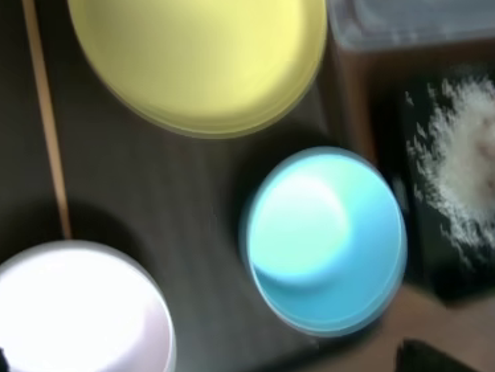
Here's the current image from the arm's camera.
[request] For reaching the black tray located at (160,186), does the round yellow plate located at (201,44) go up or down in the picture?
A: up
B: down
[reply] B
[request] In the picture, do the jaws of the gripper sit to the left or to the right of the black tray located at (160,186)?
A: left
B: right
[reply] B
